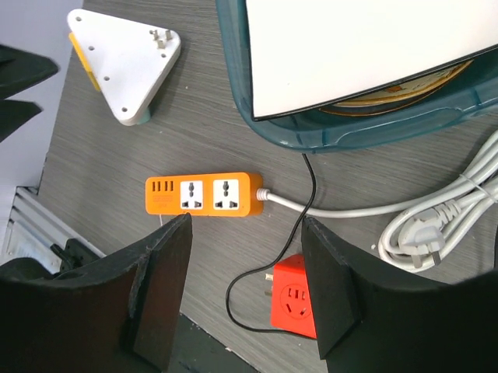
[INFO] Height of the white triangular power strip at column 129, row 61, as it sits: 4 inches
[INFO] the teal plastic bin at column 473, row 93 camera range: 8 inches
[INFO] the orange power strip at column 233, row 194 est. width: 2 inches
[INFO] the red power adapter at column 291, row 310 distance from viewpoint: 11 inches
